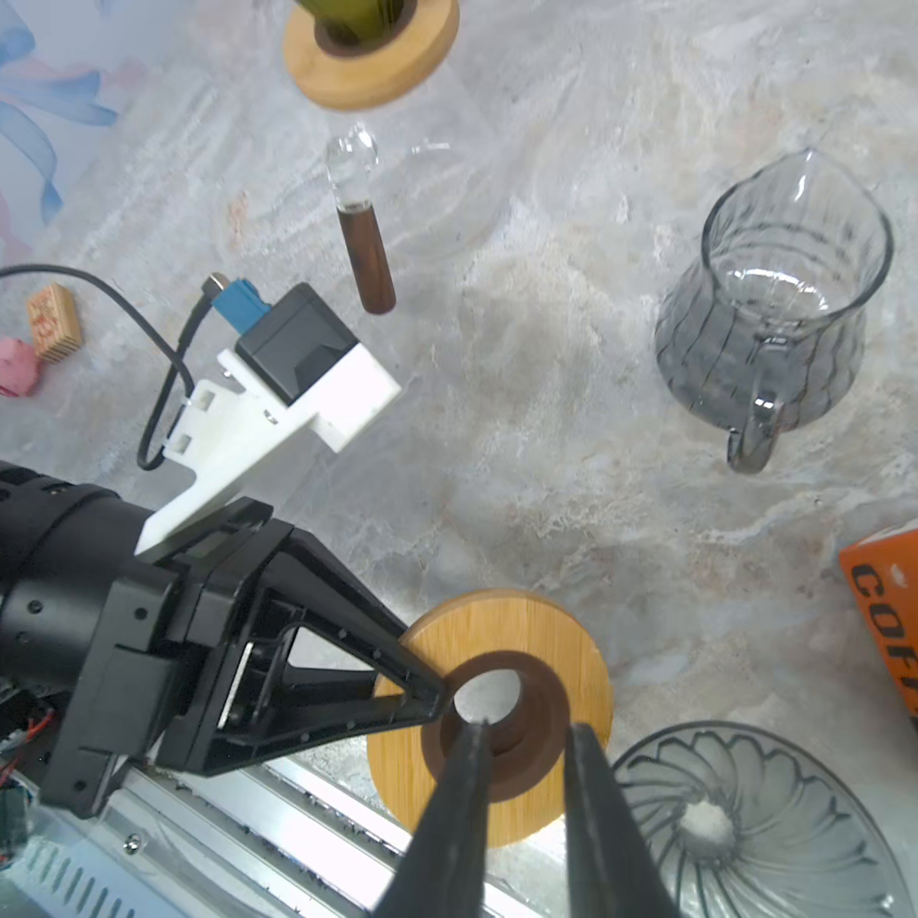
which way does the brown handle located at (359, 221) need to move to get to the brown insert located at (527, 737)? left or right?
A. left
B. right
B. right

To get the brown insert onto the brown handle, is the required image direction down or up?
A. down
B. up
B. up

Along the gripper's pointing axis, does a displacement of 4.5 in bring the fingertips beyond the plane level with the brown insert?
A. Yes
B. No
A. Yes

